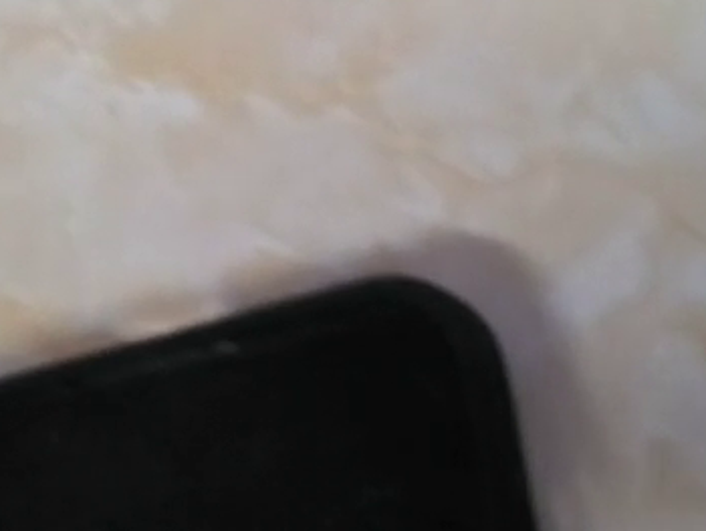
Give the depth of point 388,255 relative to the camera. Use metres. Number only. 0.144
how far point 263,253 from point 301,217
Use metres. Number only. 0.008
At what distance from the camera does point 263,253 appear (metres)? Number only. 0.153
Has point 301,217 got more than 0.084 metres of space between it and the camera? yes
which one closer to camera, point 329,93 or point 678,485? point 678,485
